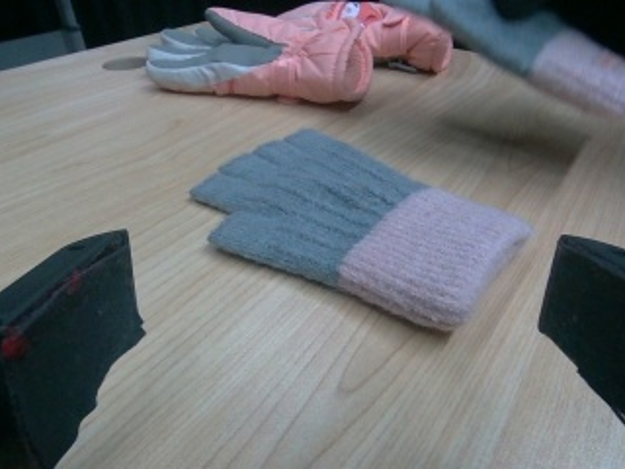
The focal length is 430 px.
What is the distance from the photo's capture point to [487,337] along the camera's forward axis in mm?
162

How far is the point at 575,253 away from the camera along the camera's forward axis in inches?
3.13

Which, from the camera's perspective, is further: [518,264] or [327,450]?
[518,264]

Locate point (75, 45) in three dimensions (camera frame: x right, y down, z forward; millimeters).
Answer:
(-868, -689, 1513)

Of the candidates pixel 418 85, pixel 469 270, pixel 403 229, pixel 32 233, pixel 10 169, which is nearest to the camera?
pixel 469 270

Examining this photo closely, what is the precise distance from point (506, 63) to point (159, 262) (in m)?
0.211

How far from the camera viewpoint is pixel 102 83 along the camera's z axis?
38.9cm

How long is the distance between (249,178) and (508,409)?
163 millimetres

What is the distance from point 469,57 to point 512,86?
90mm

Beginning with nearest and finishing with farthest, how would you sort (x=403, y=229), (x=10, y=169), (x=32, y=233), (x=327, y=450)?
(x=327, y=450)
(x=403, y=229)
(x=32, y=233)
(x=10, y=169)

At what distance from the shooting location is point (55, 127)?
31.0 cm

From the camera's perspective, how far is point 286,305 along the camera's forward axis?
0.173 m

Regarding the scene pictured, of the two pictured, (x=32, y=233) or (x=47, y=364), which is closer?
(x=47, y=364)

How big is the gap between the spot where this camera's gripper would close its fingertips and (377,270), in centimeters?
5.8

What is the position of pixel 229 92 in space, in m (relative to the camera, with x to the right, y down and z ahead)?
(-0.070, -0.118, 0.352)

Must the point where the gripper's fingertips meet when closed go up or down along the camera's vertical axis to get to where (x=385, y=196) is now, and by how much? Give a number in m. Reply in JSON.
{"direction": "up", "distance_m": 0.026}

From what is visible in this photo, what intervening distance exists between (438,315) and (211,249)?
10.6 centimetres

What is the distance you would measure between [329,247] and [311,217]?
0.025 m

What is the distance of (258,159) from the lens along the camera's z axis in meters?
0.247

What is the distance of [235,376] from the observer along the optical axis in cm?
14.6

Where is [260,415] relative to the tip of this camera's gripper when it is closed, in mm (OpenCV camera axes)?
(-23, 50, 22)

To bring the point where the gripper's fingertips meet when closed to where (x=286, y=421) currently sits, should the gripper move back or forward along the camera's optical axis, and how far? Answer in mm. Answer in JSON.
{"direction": "forward", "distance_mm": 20}

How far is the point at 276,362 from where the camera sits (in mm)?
151

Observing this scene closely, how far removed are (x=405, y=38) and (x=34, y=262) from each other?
34.8 centimetres

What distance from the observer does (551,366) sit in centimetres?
15.2

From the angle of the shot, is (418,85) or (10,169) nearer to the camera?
(10,169)

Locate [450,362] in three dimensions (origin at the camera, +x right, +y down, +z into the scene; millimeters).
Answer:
(49, 46, 152)
